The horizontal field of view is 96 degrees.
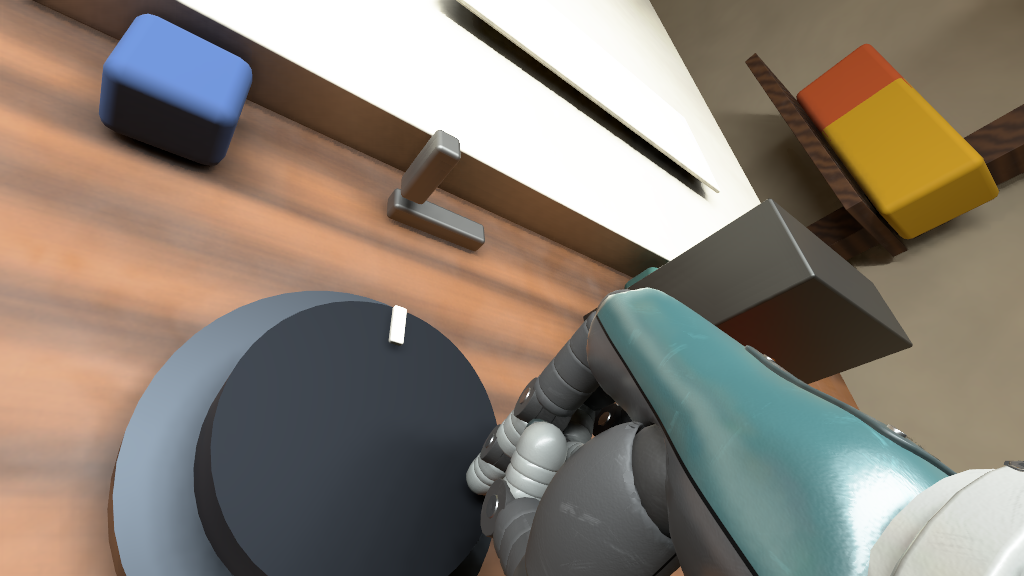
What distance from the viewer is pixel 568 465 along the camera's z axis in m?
0.103

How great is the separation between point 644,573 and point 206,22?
300 mm

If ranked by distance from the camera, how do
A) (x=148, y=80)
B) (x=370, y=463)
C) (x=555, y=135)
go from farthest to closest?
(x=555, y=135) > (x=148, y=80) > (x=370, y=463)

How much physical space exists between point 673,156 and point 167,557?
57.5 centimetres

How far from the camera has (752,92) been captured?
6.817 ft

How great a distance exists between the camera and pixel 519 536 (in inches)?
4.94

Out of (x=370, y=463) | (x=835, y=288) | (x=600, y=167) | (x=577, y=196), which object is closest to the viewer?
(x=370, y=463)

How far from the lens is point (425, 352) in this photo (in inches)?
8.03

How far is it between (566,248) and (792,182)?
1787 mm

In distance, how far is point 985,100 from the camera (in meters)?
1.414

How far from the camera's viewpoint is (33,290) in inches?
6.59

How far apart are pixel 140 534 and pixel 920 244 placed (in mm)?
1906

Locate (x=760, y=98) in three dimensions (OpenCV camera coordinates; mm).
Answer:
(1090, -831, 2037)

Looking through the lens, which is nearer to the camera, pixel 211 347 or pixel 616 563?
pixel 616 563

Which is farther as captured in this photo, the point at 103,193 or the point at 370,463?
the point at 103,193

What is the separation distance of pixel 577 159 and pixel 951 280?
153.7 cm

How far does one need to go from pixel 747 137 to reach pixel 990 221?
2.990ft

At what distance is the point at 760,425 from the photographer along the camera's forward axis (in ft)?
0.248

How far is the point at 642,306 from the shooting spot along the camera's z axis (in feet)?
0.409

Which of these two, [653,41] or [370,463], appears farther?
[653,41]

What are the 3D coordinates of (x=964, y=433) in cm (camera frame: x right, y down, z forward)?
(121.5, 39.1, 124.7)

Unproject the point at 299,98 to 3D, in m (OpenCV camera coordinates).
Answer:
(-0.125, -0.112, 0.274)

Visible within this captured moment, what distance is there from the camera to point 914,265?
143.7cm
